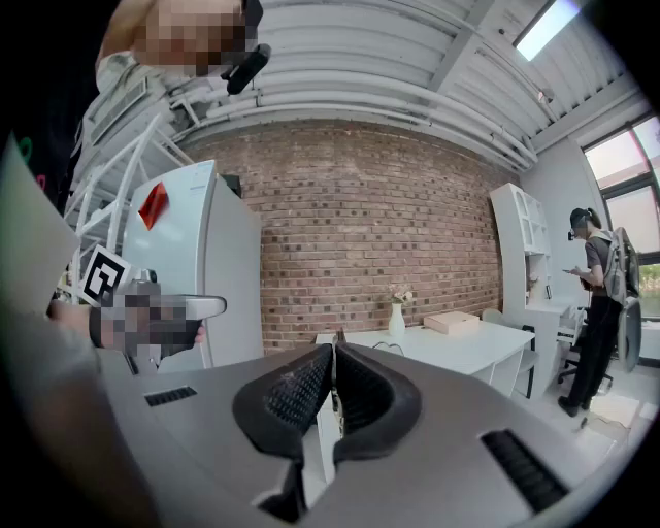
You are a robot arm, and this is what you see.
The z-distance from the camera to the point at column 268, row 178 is 108.1 cm.
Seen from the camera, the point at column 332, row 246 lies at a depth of 107.0 cm.
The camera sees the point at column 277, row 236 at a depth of 104.9 cm.
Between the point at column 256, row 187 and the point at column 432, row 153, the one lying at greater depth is the point at column 432, row 153.
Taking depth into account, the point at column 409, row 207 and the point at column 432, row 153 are 80.1 cm apart.
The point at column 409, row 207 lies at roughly 114.5 cm from the camera.
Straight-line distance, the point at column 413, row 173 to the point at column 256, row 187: 133.0 cm.
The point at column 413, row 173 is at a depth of 118.1 cm.
